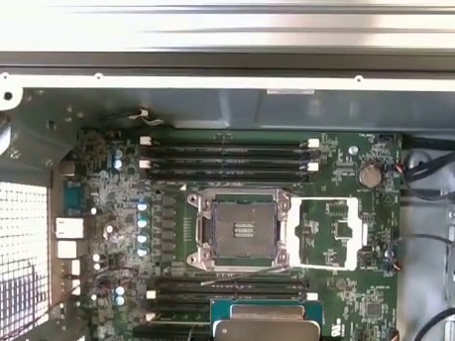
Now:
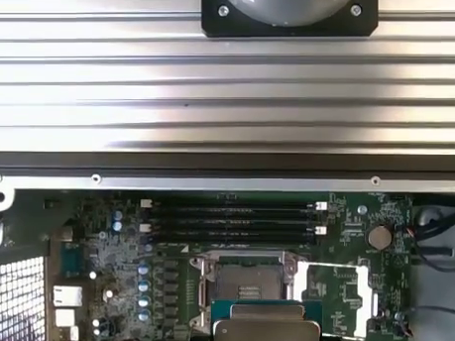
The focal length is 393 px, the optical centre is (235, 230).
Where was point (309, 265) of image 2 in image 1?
[302, 200]
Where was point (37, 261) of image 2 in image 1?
[40, 190]
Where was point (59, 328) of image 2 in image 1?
[61, 261]
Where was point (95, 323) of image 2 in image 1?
[96, 258]
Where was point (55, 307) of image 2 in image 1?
[57, 239]
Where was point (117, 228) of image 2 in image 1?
[117, 166]
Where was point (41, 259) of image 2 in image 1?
[44, 189]
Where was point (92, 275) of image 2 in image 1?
[93, 211]
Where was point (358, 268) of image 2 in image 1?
[348, 199]
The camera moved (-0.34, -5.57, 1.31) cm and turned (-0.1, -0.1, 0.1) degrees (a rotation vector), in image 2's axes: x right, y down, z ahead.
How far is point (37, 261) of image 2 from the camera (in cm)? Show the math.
Same point in image 1: (40, 190)
Lens distortion: small
Corrected for the turn = (40, 190) rotated by (0.1, 0.1, -0.1) degrees = (41, 190)
Shift in y = 190 − 261 = -71 px
Pixels from centre = 190 − 230 = -40 px
Depth = (focal length × move down − pixels from centre × move ahead) ÷ shift = (393 × (-5.57) − (-40) × 1.31) ÷ (-71) = (-2189.01 − (-52.4)) ÷ (-71) = -2136.61 ÷ (-71) = 30.1 cm
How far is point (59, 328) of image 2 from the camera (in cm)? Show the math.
Same point in image 1: (61, 261)
Lens distortion: small
Corrected for the turn = (61, 261) rotated by (0.1, 0.1, -0.1) degrees = (62, 261)
Shift in y = 261 − 328 = -67 px
Pixels from centre = 261 − 230 = 31 px
Depth = (focal length × move down − pixels from centre × move ahead) ÷ shift = (393 × (-5.57) − 31 × 1.31) ÷ (-67) = (-2189.01 − 40.61) ÷ (-67) = -2229.62 ÷ (-67) = 33.3 cm
